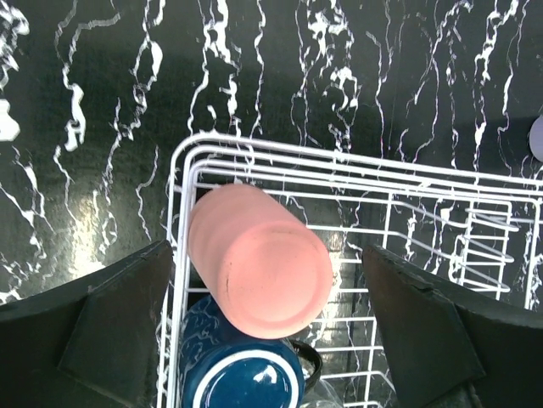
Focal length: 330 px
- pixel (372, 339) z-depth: 36 centimetres
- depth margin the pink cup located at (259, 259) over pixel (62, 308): 9 centimetres
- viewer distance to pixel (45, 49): 26 centimetres
